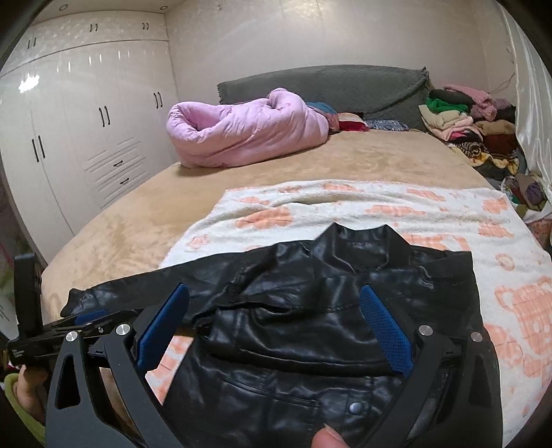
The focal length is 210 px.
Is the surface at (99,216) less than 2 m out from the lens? yes
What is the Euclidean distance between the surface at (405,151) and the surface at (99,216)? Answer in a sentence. From the surface at (405,151) to the surface at (99,216) it is 1.597 m.
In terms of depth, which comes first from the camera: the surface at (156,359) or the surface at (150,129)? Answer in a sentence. For the surface at (156,359) versus the surface at (150,129), closer to the camera is the surface at (156,359).
